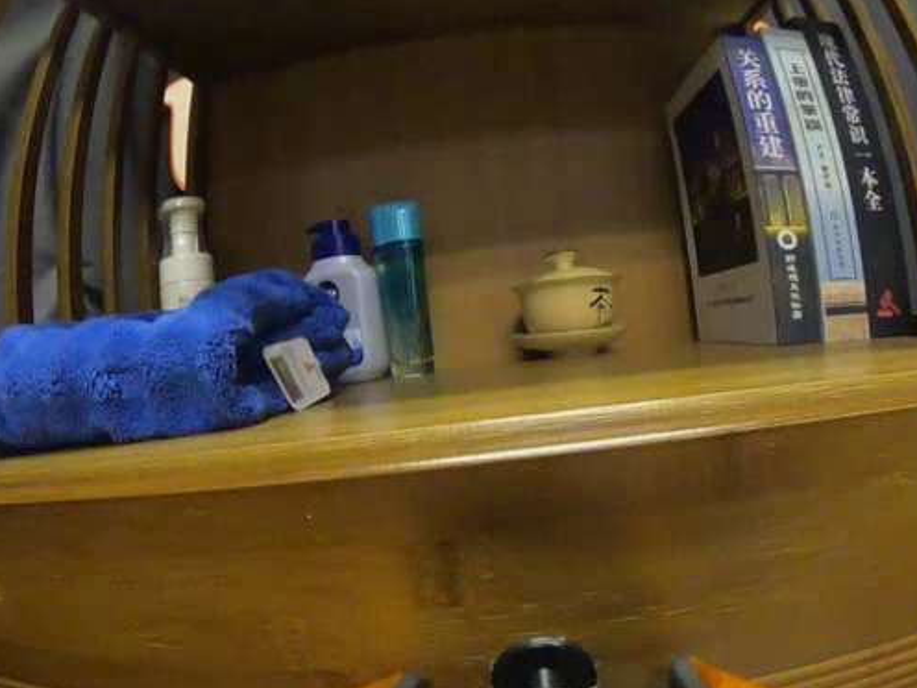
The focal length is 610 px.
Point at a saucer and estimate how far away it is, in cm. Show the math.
Pixel: (568, 341)
Endpoints: (519, 344), (618, 337)
Span in pixels = √((618 - 519)² + (344 - 337)²) = 99 px
Physical span ≈ 7.4 cm
Distance = focal length × physical span / span in pixels = 610 × 7.4 / 99 = 45.6 cm
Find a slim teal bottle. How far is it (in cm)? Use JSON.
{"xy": [396, 221], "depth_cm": 40.6}
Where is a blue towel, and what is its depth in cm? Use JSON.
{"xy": [158, 372], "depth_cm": 19.3}
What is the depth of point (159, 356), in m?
0.193
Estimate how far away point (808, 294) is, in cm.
33.7
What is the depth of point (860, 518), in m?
0.172
